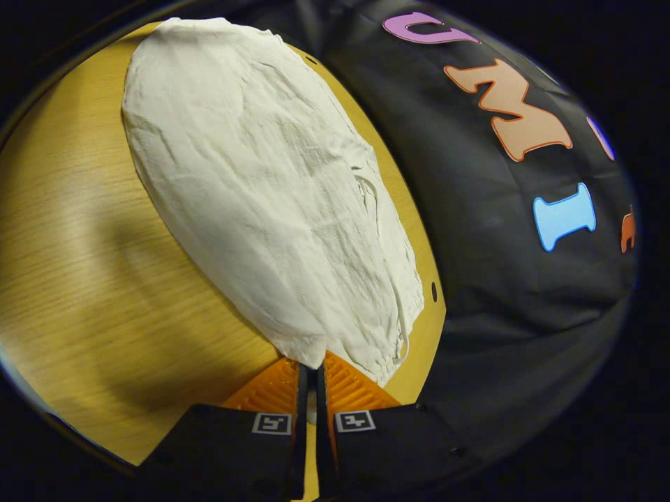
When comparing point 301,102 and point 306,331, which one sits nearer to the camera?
point 306,331

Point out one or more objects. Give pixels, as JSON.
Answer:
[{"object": "wooden worktop", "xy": [86, 279]}]

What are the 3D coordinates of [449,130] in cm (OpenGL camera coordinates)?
(35.4, 40.0, -50.7)

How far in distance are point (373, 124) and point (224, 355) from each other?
80.6 cm

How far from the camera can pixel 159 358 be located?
0.067m

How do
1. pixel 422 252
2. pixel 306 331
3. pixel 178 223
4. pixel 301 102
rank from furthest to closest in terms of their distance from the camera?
pixel 422 252
pixel 301 102
pixel 306 331
pixel 178 223

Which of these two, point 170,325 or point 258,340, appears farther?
point 258,340

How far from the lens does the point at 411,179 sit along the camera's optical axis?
65.1cm

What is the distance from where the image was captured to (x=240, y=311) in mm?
110

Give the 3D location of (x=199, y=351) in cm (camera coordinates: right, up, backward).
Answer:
(-6.4, -5.6, -8.4)

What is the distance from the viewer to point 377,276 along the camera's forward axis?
200 mm

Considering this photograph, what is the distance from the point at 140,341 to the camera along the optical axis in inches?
2.47

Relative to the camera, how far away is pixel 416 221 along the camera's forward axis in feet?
1.944

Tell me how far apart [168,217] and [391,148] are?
721 millimetres

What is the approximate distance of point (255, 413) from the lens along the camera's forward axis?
0.193 ft

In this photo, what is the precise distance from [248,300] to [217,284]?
1.9 centimetres

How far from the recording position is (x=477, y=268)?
597mm

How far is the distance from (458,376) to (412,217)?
0.670 m
